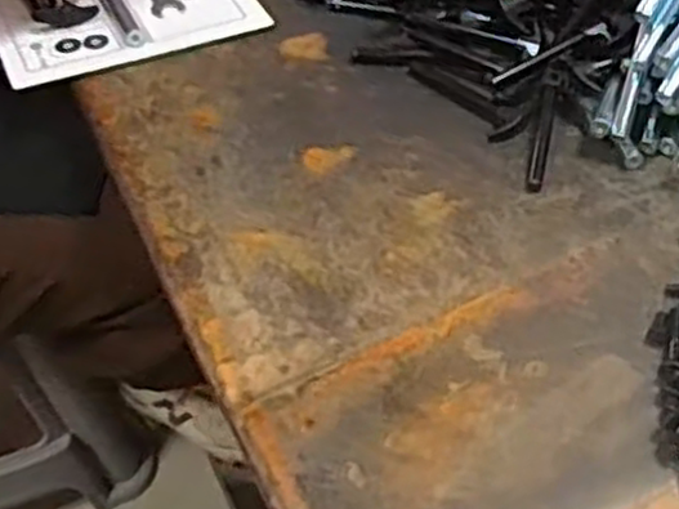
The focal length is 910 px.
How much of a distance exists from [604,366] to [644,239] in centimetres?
11.9

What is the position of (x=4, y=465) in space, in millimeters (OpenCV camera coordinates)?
(-429, 272, 1276)

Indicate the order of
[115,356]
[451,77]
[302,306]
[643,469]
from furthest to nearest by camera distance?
[115,356], [451,77], [302,306], [643,469]

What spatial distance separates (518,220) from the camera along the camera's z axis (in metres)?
0.669

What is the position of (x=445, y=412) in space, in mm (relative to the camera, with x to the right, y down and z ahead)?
(66, 97, 563)

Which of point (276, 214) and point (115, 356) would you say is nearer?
point (276, 214)

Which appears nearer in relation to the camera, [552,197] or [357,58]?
[552,197]

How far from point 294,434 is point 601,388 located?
193mm

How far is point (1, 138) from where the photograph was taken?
0.815 meters

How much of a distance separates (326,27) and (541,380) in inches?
16.68

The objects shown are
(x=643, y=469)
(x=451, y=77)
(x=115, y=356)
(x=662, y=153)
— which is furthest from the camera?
(x=115, y=356)

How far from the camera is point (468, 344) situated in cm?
59.5

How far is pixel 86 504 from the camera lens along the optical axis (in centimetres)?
136.9

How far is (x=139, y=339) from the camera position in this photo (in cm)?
104.5

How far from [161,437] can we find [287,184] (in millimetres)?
796

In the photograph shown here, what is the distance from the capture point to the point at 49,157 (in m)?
0.803

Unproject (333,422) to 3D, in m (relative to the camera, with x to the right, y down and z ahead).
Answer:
(-0.002, 0.101, 0.566)

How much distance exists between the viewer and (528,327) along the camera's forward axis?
603mm

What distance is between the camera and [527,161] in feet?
2.313

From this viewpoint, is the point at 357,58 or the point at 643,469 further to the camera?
the point at 357,58

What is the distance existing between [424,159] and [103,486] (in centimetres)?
85.7

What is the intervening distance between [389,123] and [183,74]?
192mm

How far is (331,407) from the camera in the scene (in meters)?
0.572
